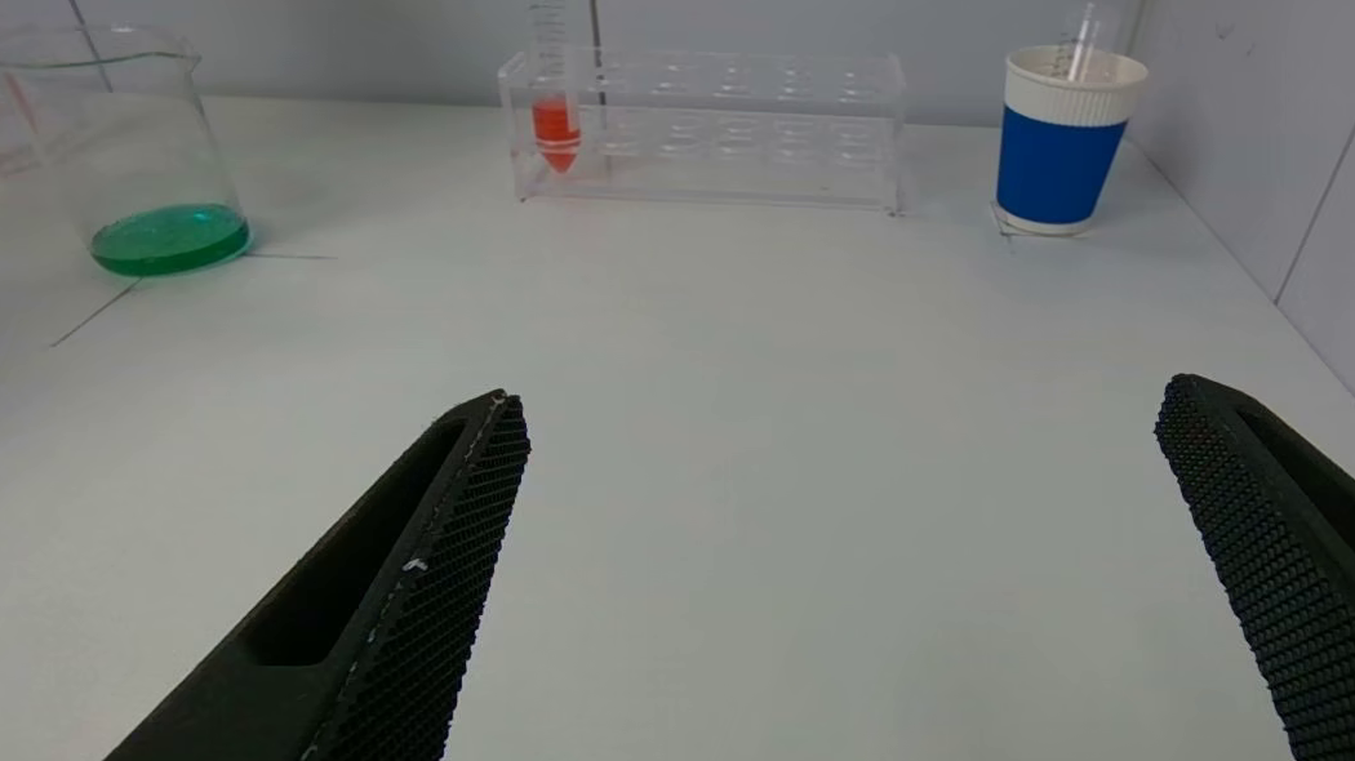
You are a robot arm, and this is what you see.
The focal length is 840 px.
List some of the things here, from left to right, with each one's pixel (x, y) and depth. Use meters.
- clear test tube rack: [657, 125]; 0.561 m
- blue paper cup: [1061, 137]; 0.460 m

